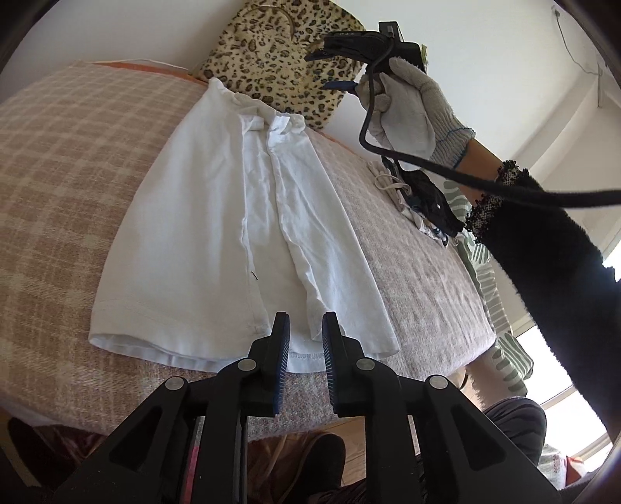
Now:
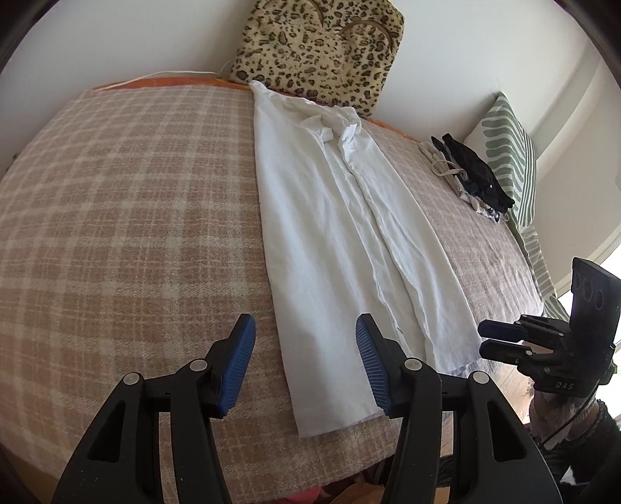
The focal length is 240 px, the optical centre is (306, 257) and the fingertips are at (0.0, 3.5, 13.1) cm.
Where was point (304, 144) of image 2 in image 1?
[229, 124]
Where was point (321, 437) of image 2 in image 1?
[117, 359]
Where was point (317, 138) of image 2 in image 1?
[244, 122]
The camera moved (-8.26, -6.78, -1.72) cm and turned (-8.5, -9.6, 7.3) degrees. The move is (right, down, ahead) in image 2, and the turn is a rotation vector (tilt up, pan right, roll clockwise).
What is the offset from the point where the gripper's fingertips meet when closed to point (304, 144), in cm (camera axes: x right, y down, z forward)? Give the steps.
Match in image 1: (229, 124)
Lens distortion: too large to triangulate
Depth by eye ≈ 29.1 cm
Right of the camera ≈ -0.2 cm
Down from the camera ≈ -14.8 cm
Offset = (right, down, depth) − fingertips = (-0.2, -14.8, 29.1) − (0.0, 3.5, 13.1) = (-0.2, -18.3, 16.0) cm
Between the fingers? no
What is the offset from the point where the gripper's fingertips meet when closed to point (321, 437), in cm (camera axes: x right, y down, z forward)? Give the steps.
Match in image 1: (117, 359)
Lens distortion: too large to triangulate
Depth by eye ≈ 12.3 cm
Right of the camera ≈ 1.0 cm
Down from the camera ≈ 11.7 cm
Offset = (right, down, depth) − fingertips = (1.0, 11.7, 12.3) − (0.0, 3.5, 13.1) = (1.0, 8.2, -0.8) cm
Between the fingers? no
